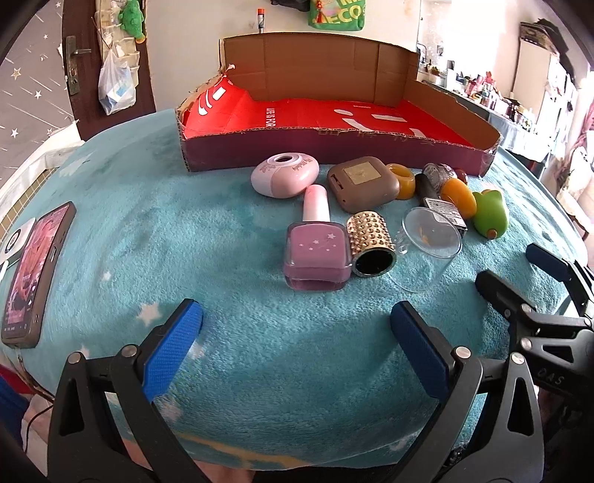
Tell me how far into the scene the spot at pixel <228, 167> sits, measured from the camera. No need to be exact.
Roughly 8 inches.
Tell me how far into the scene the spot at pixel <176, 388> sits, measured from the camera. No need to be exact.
Roughly 3 inches.
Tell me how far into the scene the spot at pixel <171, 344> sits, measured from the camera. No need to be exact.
Roughly 3 inches.
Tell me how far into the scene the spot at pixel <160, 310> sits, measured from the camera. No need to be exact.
Roughly 4 inches.
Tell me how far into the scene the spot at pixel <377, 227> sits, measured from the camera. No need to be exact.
Roughly 5 inches.
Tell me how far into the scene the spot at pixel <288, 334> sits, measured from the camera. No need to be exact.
Roughly 4 inches.
